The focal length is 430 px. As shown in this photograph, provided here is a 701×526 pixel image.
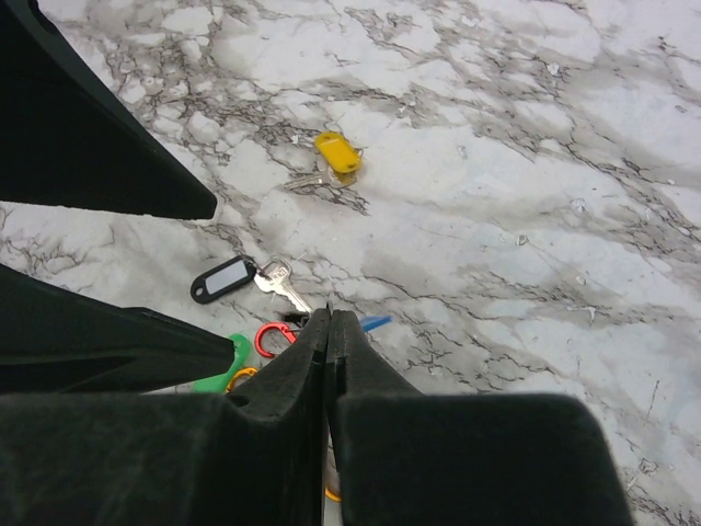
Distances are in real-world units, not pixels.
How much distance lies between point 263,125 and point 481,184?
0.585 feet

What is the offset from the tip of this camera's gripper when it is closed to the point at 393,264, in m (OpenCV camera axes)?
(0.033, -0.019, 0.131)

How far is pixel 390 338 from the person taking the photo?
261 millimetres

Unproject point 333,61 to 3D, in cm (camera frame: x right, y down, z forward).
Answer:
(-1.6, -17.3, 36.6)

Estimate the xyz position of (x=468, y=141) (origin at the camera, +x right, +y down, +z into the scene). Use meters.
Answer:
(0.083, -0.089, 0.310)

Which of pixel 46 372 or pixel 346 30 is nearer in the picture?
pixel 46 372

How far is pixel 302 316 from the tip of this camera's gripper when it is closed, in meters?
0.129

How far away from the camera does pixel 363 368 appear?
0.091 metres

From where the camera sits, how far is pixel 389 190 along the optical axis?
304 mm

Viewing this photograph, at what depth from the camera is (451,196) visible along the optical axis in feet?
0.965

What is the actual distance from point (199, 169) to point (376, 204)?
0.146 m

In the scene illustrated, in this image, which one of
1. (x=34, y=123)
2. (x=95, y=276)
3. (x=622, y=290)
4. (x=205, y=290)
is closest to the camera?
(x=34, y=123)

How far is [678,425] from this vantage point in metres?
0.219

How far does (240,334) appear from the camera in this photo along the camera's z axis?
0.274 meters

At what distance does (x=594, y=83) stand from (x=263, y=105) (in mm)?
256

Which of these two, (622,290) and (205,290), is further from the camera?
(205,290)

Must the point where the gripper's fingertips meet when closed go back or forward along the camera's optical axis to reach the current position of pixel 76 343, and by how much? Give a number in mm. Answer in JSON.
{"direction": "back", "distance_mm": 63}

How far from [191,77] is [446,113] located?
0.231m

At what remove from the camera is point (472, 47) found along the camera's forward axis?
1.143ft

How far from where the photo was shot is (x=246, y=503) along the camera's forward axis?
3.9cm

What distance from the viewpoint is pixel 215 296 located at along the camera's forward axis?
0.287 meters

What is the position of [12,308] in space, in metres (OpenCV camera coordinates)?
(-0.061, 0.008, 0.076)

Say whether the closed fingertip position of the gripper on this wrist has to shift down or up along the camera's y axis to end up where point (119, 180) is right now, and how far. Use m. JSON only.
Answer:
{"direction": "up", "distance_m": 0.047}

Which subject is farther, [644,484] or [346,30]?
[346,30]

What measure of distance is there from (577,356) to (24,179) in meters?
0.264

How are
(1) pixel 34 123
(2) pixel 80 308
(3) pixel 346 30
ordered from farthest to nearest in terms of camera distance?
(3) pixel 346 30
(1) pixel 34 123
(2) pixel 80 308

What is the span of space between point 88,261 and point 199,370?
0.244 m
